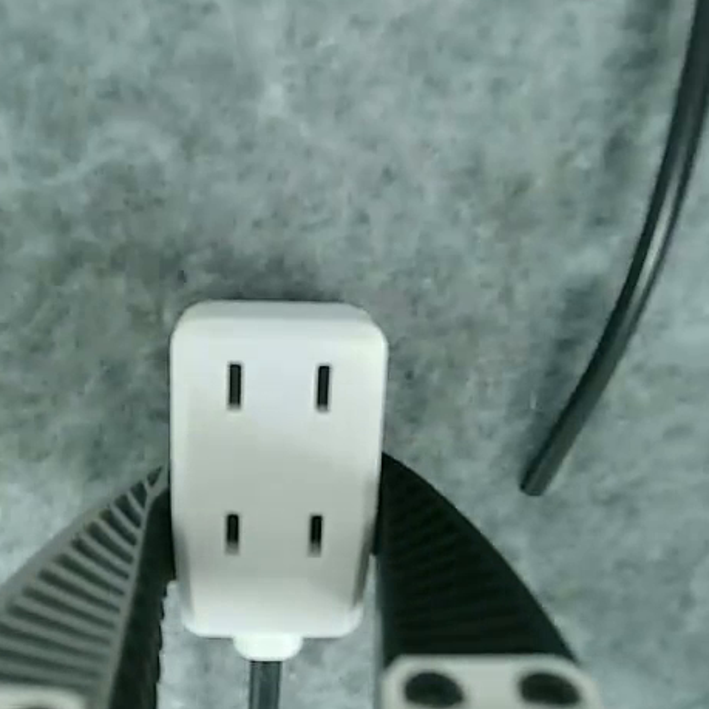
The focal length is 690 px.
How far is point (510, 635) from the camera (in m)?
0.08
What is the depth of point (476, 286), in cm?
11.6
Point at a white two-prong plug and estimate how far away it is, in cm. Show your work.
Location: (277, 383)
Opposite edges: (172, 481), (377, 481)
Span in pixels = 377 − 172 = 205 px
Real span ≈ 3.0 cm
Distance = focal length × real span ÷ span in pixels = 690 × 3.0 ÷ 205 = 10.1 cm
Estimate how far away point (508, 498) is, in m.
0.14
